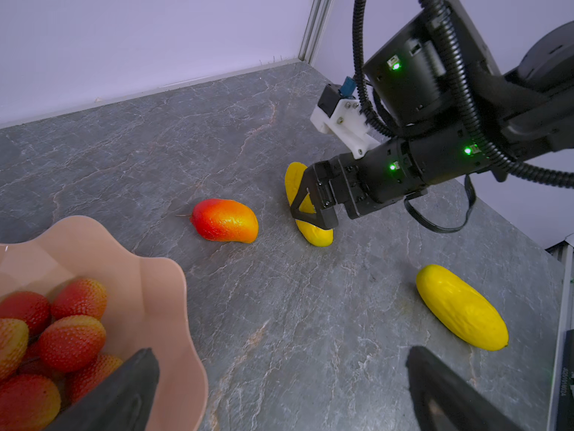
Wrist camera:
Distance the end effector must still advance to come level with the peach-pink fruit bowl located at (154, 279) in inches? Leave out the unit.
4.8
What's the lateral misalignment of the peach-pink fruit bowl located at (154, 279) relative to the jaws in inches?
left by 4.3
